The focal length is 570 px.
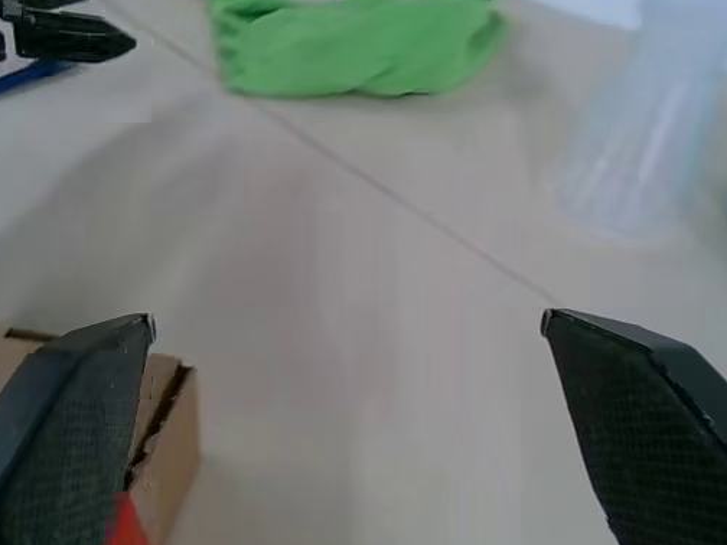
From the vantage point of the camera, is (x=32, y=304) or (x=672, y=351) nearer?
(x=672, y=351)

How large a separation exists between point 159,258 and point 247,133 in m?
0.141

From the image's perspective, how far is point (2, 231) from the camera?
0.310 m

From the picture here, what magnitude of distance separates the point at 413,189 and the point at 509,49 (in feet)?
0.833

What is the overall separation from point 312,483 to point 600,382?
15.9 centimetres

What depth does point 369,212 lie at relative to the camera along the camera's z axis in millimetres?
353

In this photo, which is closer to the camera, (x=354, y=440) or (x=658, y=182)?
(x=354, y=440)

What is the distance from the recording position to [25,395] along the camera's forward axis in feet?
0.206

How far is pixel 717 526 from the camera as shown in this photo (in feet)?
0.206

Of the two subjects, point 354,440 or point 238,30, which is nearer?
point 354,440

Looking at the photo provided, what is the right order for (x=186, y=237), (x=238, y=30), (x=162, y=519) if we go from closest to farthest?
(x=162, y=519) < (x=186, y=237) < (x=238, y=30)

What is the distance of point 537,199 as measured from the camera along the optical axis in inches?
14.81

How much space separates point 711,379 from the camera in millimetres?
71

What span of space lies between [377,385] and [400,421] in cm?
2.0

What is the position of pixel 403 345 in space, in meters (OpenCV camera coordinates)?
(0.019, 0.035, 0.276)

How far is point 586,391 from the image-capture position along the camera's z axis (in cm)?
9.1

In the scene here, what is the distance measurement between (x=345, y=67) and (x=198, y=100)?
0.117 meters

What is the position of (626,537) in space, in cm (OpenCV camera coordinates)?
(3.6, 3.7, 7.9)

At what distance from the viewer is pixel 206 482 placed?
0.709 feet

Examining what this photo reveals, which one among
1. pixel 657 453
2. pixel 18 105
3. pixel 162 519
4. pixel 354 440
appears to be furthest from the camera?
pixel 18 105

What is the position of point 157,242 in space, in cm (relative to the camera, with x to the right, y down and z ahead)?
(-11.7, -1.7, 31.5)

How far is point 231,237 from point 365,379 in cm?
12.2

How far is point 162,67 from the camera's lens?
1.542 ft
